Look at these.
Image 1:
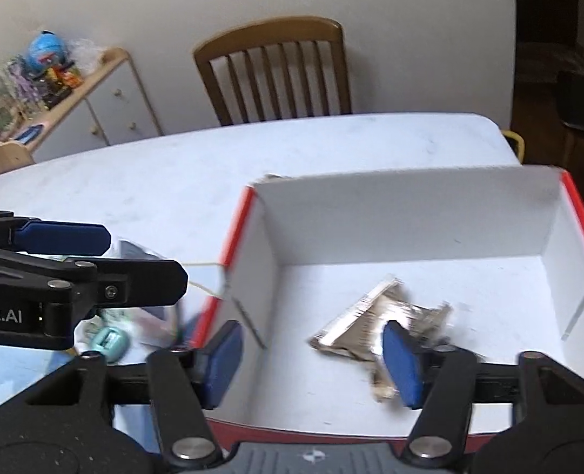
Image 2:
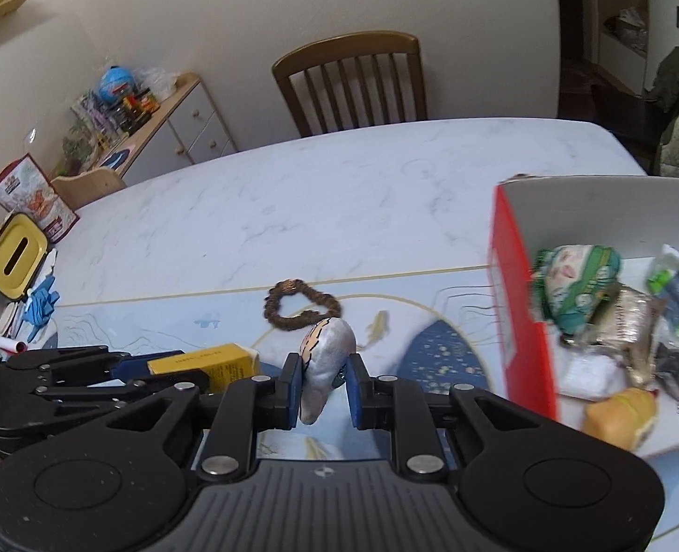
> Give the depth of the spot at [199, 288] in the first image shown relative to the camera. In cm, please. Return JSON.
{"estimate_cm": 42.9}
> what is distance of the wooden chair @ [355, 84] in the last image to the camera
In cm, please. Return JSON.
{"estimate_cm": 100.3}
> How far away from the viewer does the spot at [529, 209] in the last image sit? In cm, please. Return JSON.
{"estimate_cm": 25.7}
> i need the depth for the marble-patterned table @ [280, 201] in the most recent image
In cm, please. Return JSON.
{"estimate_cm": 47.4}
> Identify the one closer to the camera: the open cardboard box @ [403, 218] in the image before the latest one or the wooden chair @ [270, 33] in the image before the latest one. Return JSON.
{"estimate": "open cardboard box"}
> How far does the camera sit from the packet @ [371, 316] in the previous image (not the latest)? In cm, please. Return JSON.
{"estimate_cm": 31.4}
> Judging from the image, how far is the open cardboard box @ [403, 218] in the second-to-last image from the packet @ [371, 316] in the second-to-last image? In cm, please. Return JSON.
{"estimate_cm": 9.5}
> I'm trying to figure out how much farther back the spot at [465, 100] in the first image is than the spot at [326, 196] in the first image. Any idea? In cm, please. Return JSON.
{"estimate_cm": 87.3}
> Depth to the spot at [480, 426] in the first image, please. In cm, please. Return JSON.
{"estimate_cm": 25.4}
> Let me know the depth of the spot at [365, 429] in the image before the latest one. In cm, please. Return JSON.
{"estimate_cm": 28.3}
